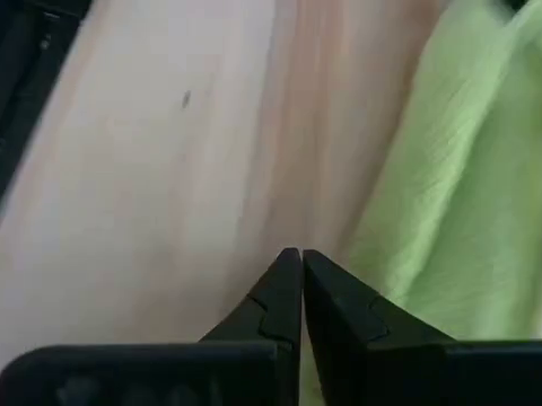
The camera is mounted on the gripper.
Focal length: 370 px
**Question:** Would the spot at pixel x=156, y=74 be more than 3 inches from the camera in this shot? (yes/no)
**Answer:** yes

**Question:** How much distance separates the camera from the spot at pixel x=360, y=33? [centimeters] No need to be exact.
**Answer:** ~16 centimeters

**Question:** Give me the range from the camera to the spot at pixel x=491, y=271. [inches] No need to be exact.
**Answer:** ~6 inches

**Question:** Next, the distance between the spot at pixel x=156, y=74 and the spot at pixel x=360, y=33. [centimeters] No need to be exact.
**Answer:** ~9 centimeters

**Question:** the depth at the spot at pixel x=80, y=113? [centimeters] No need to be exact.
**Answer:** ~13 centimeters

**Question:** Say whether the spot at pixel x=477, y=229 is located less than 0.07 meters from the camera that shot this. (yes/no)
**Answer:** no

